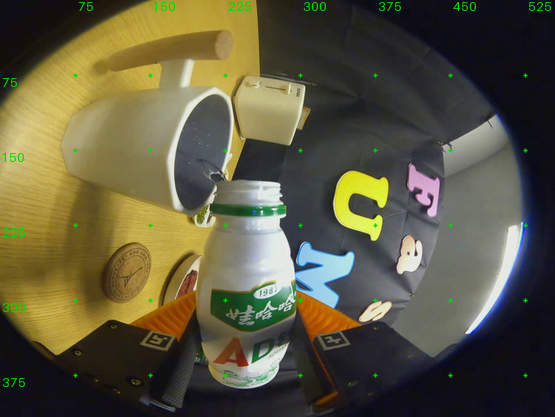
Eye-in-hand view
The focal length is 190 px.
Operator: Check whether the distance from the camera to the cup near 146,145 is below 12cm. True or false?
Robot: true
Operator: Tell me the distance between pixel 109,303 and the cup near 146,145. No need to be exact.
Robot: About 24cm.
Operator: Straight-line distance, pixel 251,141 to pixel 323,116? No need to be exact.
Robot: Estimated: 44cm.
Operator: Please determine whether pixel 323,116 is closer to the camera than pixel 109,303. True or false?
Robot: false
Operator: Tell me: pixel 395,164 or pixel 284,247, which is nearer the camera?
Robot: Pixel 284,247 is closer to the camera.
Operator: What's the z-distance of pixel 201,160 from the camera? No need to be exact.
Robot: The camera is 14cm from pixel 201,160.
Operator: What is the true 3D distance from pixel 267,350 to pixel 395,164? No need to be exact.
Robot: roughly 119cm
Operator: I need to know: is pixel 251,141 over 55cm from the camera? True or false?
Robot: true
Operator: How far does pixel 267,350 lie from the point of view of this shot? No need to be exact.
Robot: Somewhere near 8cm.
